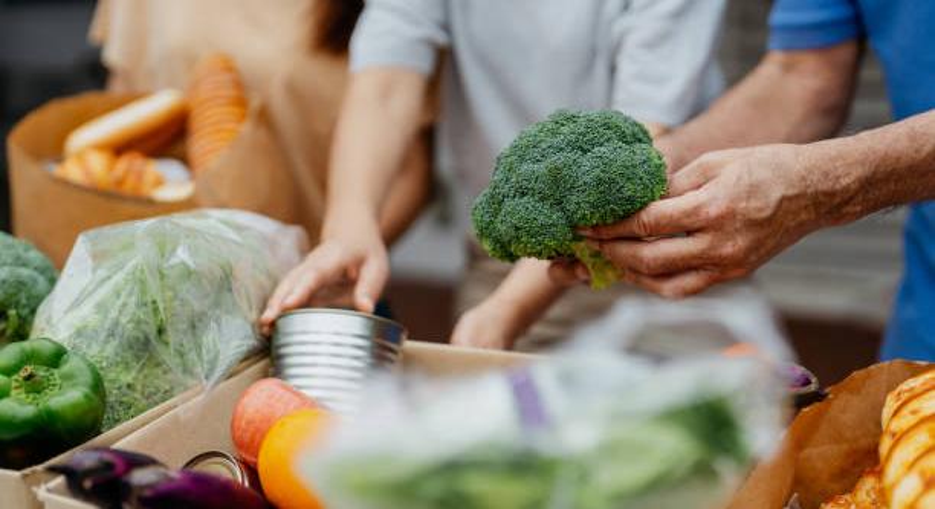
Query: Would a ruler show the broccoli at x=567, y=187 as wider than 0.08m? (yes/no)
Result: yes
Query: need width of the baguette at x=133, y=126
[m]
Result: 0.048
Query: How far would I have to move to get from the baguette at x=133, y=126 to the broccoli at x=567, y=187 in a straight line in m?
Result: 0.643
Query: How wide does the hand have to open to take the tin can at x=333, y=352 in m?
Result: 0.101
